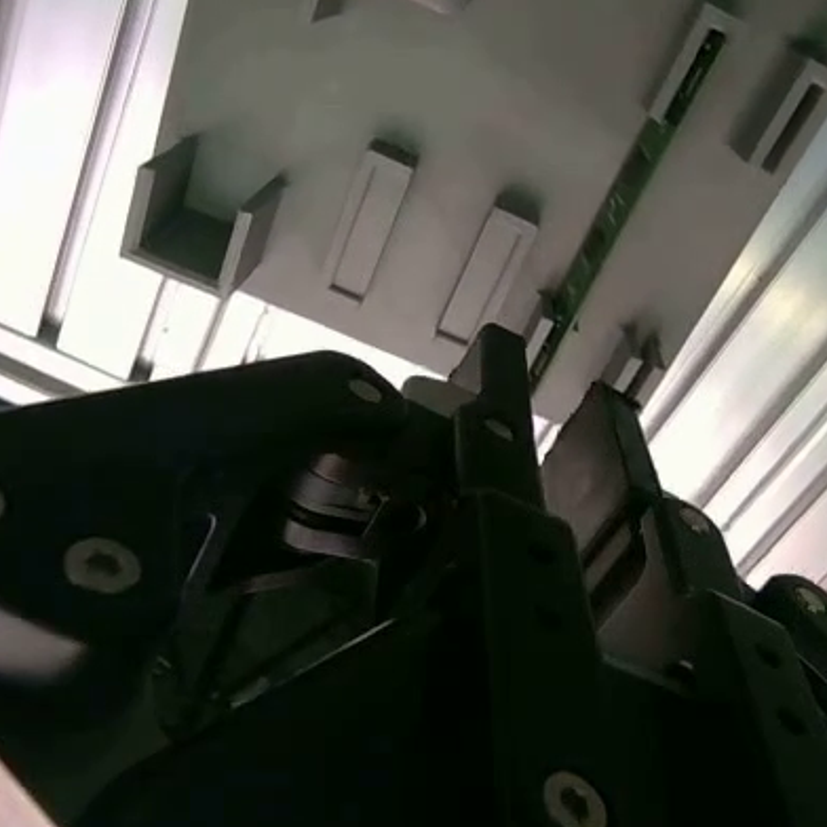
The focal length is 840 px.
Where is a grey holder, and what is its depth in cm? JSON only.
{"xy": [205, 249], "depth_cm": 29.2}
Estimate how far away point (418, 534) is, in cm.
11.5
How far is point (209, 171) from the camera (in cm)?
29.8
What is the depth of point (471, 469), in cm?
10.9
